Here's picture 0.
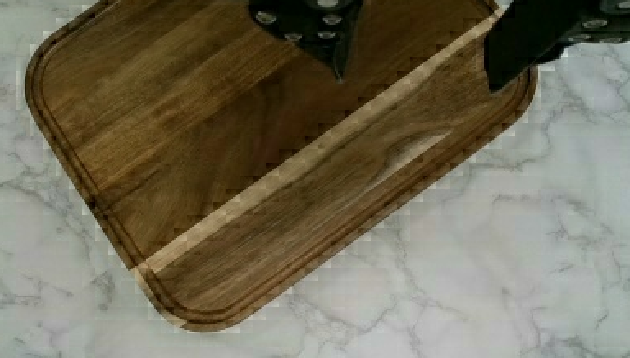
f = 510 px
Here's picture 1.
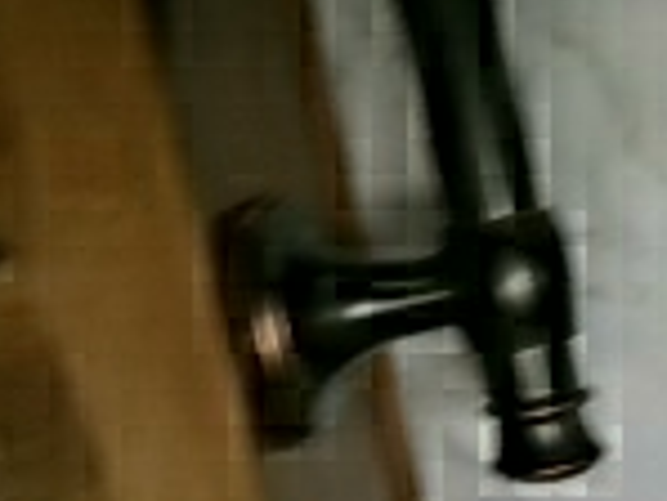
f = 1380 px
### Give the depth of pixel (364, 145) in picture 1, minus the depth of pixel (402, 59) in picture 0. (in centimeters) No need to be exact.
-6 cm

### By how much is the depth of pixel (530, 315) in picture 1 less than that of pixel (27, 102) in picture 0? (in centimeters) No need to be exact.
18 cm

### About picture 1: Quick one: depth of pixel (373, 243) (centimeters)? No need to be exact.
37 cm

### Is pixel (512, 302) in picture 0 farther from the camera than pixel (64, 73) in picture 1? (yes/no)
yes

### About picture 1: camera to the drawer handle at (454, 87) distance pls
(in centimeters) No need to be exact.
28 cm

